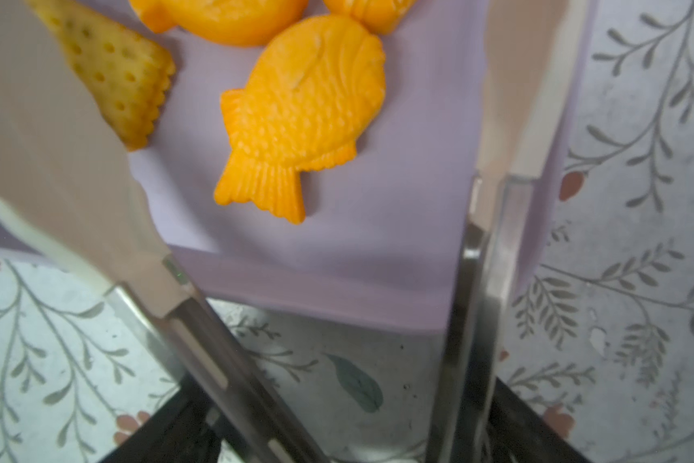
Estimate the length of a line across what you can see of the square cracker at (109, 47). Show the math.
Physical size: about 2.2 cm
Edge pixels: (73, 72), (134, 31)
Apparent size = sqrt((134 - 73)^2 + (72 - 31)^2) = 73 px
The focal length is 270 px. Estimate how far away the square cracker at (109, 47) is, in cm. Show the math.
Distance = focal length * physical size / apparent size = 270 * 2.2 / 73 = 8.1 cm
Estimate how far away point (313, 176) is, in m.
0.094
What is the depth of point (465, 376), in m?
0.068
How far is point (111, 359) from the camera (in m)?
0.100
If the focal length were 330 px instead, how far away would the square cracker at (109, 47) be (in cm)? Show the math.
Distance = focal length * physical size / apparent size = 330 * 2.2 / 73 = 9.9 cm
